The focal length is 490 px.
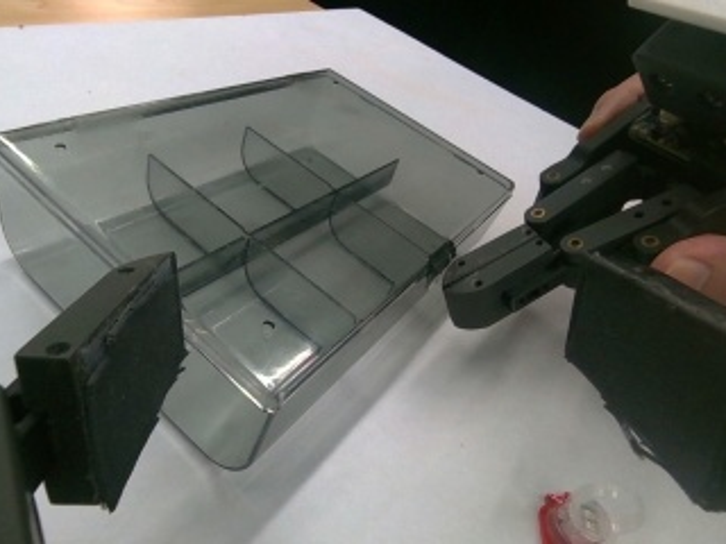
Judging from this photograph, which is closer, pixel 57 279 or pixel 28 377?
pixel 28 377

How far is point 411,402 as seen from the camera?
191 mm

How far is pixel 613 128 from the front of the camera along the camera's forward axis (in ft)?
0.673

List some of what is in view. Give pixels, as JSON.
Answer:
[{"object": "box", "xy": [252, 227]}]

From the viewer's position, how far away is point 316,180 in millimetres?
234

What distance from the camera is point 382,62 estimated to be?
0.471 meters

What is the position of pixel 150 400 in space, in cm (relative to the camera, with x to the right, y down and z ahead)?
(-3.7, 2.3, 8.4)

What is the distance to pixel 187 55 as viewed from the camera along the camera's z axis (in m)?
0.343

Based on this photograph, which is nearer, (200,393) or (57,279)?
(200,393)

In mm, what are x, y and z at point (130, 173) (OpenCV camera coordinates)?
(-96, -41, 196)

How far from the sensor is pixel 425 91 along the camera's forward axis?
1.476 feet

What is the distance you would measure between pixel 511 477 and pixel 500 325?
0.262 ft

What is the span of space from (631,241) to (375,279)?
0.104m

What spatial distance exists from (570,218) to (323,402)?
4.60 inches

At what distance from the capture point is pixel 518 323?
0.251 meters

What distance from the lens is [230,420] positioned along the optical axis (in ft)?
0.416

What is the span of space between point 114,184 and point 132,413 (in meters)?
0.145

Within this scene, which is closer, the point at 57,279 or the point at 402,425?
the point at 57,279
